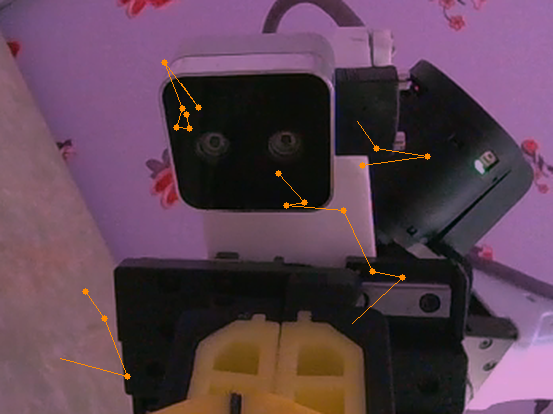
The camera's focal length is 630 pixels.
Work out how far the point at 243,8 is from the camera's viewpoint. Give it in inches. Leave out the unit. 33.6
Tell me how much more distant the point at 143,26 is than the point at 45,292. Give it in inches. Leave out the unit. 12.3
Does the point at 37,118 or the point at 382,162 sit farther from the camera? point at 37,118
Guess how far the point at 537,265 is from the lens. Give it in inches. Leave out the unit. 31.6
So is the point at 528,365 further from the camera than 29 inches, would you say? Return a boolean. False
